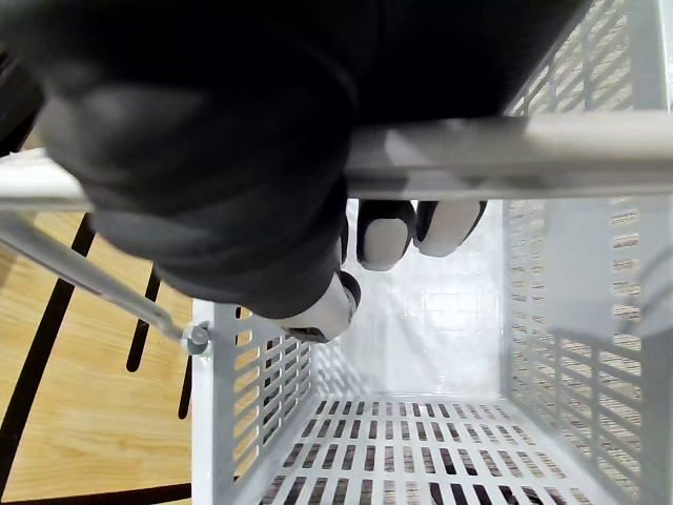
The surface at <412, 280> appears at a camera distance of 341 mm.
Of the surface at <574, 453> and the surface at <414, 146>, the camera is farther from the surface at <574, 453>.
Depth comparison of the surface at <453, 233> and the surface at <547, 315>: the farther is the surface at <547, 315>.
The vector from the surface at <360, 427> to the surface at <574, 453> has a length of 156 mm.
